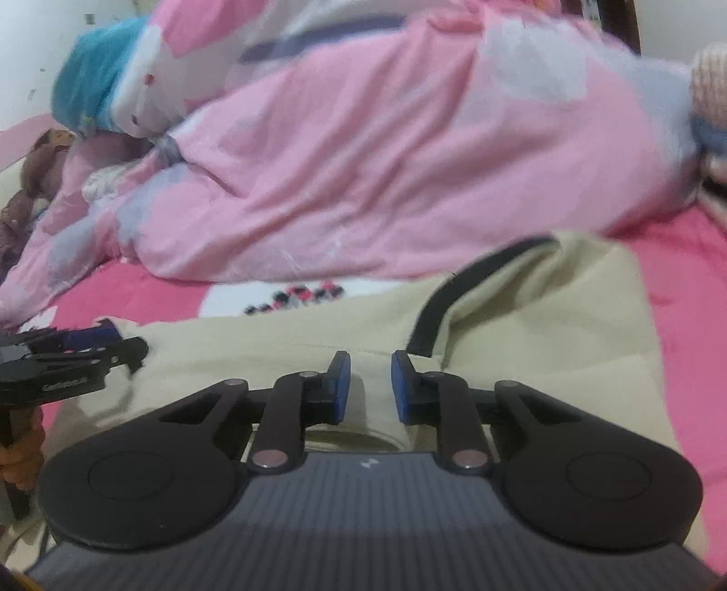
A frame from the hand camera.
> In this picture, how far from the camera is the spot at x=251, y=38?
a: 14.6in b: 3.9in c: 7.5in
a: 14.6in
> What is the distance between the camera and the spot at x=361, y=115?
a: 11.2in b: 2.5in c: 1.2in d: 5.3in
a: 11.2in
> Estimate how far from the lens the spot at x=117, y=169 is.
a: 8.5in b: 22.8in c: 13.9in d: 37.5in
b: 22.8in
> How much distance lies between the spot at x=361, y=115 and the spot at x=603, y=416, point to point?
a: 11.5in b: 5.5in
a: 11.5in
> How far is the spot at x=117, y=169 to the spot at x=251, y=38?
a: 31.6in b: 18.2in
b: 18.2in
> For the spot at x=289, y=77 and the spot at x=603, y=416, whose distance to the camera is larger?
a: the spot at x=603, y=416 b: the spot at x=289, y=77
b: the spot at x=289, y=77
> Relative to the camera, is the spot at x=189, y=291 nearer than the spot at x=210, y=79?
a: No b: Yes
b: Yes
